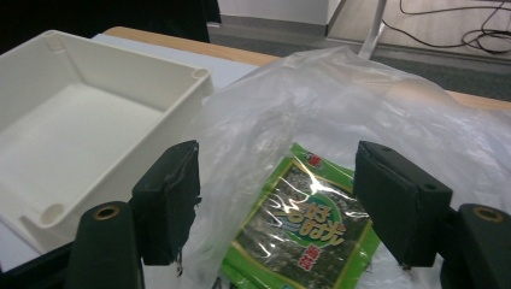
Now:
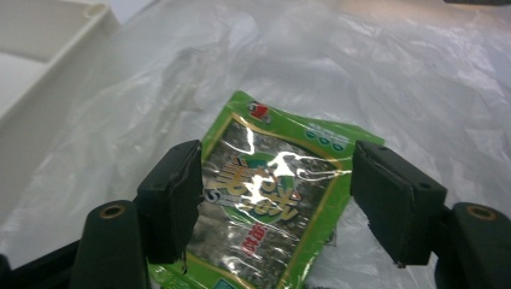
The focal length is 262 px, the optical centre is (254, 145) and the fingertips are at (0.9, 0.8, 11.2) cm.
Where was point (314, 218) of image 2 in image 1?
[357, 246]
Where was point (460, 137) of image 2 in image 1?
[469, 197]
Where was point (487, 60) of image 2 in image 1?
[487, 144]
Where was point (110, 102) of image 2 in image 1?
[204, 141]
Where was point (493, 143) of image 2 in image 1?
[493, 203]
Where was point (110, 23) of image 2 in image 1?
[208, 84]
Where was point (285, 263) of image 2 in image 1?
[335, 277]
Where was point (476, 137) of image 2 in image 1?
[481, 198]
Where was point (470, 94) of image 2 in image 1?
[476, 166]
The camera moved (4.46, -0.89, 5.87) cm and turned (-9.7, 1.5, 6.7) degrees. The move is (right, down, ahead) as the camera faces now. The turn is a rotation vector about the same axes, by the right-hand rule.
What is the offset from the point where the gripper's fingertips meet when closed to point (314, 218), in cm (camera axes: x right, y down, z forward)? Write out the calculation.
In image 1: (357, 246)
Lens distortion: small
Without the rotation = (357, 246) rotated by (9.7, -1.5, -6.7) degrees = (353, 186)
Disparity in x = 353 − 314 = 39 px
Pixels from centre = 353 − 254 = 99 px
Depth = (focal length × move right − pixels from centre × move ahead) / disparity = (262 × 4.46 − 99 × 5.87) / 39 = (1168.52 − 581.13) / 39 = 587.39 / 39 = 15.1 cm
Right of the camera = (x − centre x) × depth / focal length = (314 − 254) × 15.1 / 262 = 3.5 cm
Down from the camera = (y − centre y) × depth / focal length = (218 − 145) × 15.1 / 262 = 4.2 cm
Offset = (right, down, depth) − fingertips = (3.5, 4.2, 15.1) − (0.9, 0.8, 11.2) = (2.6, 3.4, 3.9) cm
Is that point where the fingertips would close? no
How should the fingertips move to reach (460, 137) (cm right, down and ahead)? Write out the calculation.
In image 1: (469, 197)
Lens distortion: small, but there's too little parallax to triangulate reliably
Depth by eye ≈ 15.1 cm
Right of the camera = (x − centre x) × depth / focal length = (460 − 254) × 15.1 / 262 = 11.9 cm
Down from the camera = (y − centre y) × depth / focal length = (137 − 145) × 15.1 / 262 = -0.5 cm
Offset = (right, down, depth) − fingertips = (11.9, -0.5, 15.1) − (0.9, 0.8, 11.2) = (11.0, -1.3, 3.9) cm
Is that point where the fingertips would close? no
